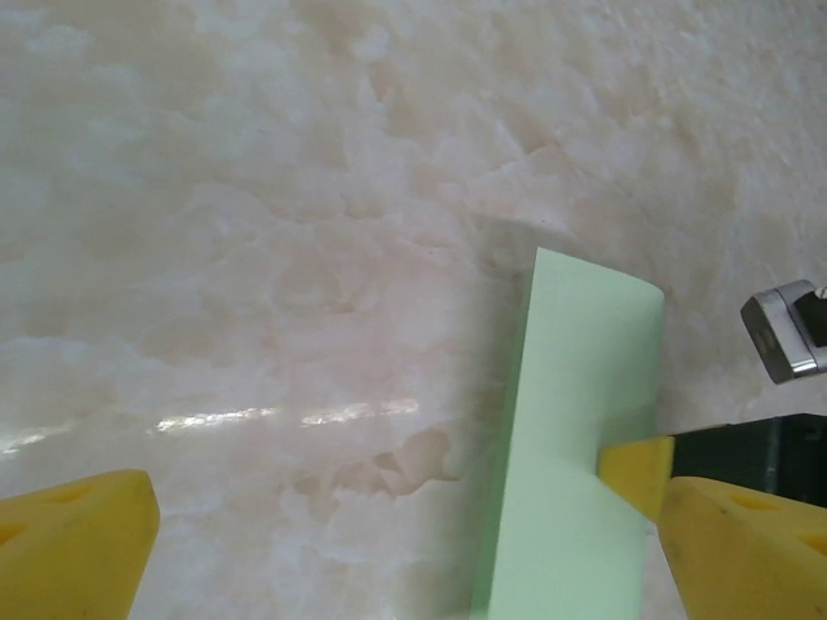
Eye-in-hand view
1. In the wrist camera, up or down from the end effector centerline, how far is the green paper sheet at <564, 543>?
Down by 10.5 cm.
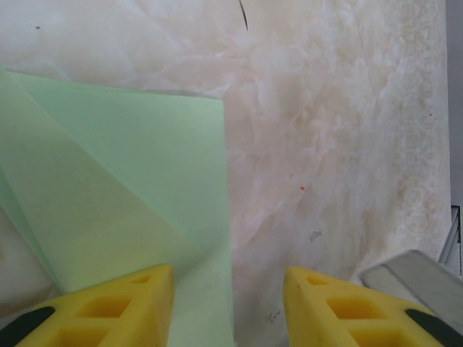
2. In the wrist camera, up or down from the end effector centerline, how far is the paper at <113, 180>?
Up by 3.4 cm.
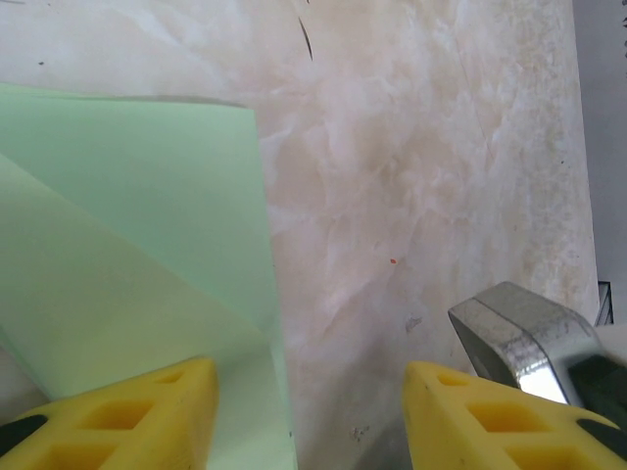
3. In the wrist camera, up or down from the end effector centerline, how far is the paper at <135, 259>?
Up by 3.1 cm.
